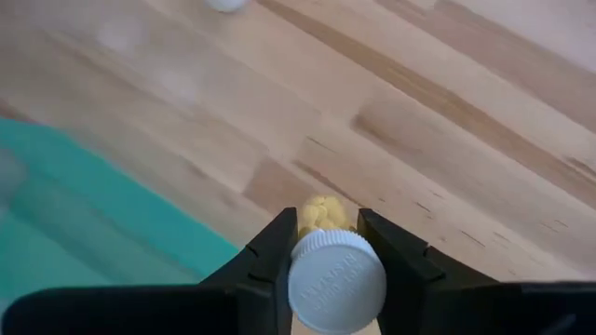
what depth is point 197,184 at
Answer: 25.2 cm
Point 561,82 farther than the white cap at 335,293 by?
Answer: 13.3 cm
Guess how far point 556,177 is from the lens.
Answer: 21.6 cm
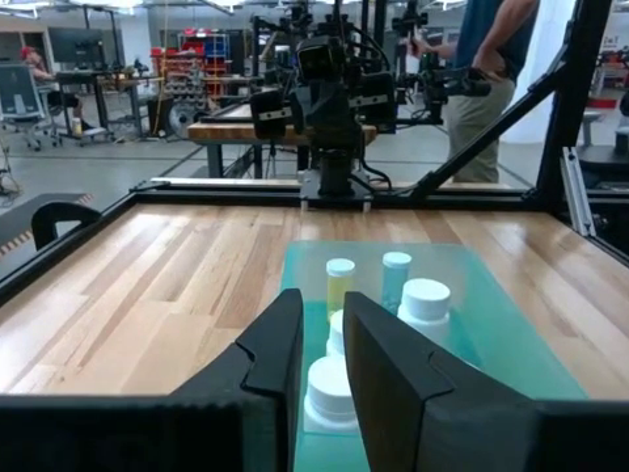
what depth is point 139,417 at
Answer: 3.4 cm
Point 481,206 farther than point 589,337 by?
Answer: 33.7 cm
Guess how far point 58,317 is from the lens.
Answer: 41.9 cm
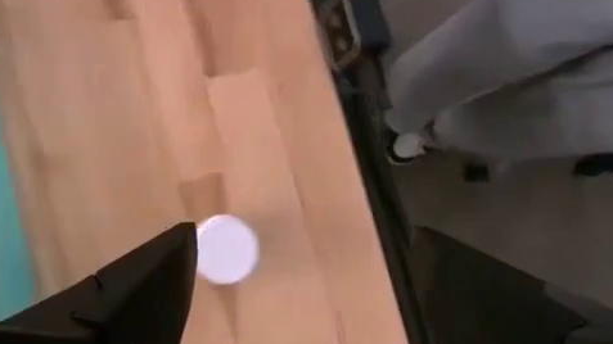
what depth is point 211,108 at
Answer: 31.2 cm
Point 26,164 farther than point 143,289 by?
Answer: 20.5 cm
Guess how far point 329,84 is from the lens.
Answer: 33.8 cm
